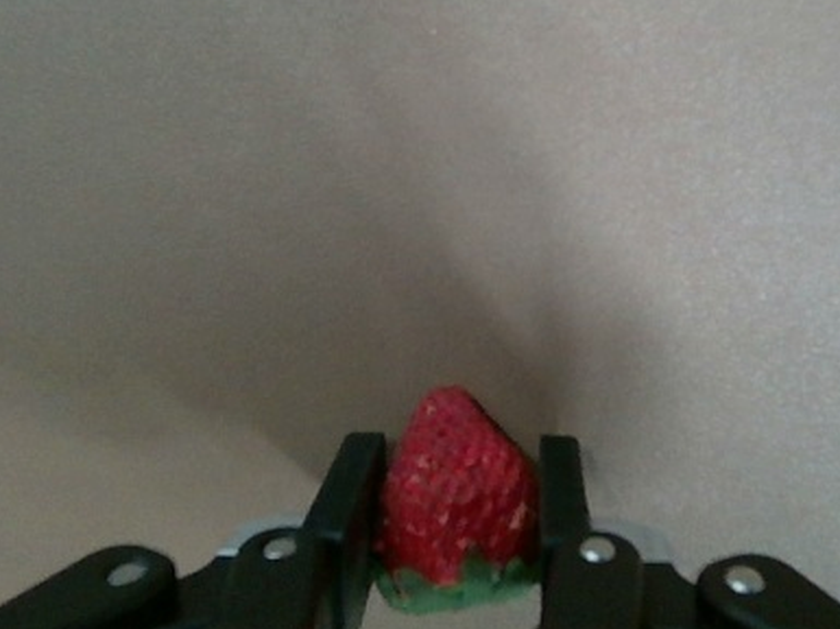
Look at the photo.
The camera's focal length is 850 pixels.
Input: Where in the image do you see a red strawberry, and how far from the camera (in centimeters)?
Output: (x=454, y=488), 13.7 cm
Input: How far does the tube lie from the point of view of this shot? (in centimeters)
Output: can't see any tube
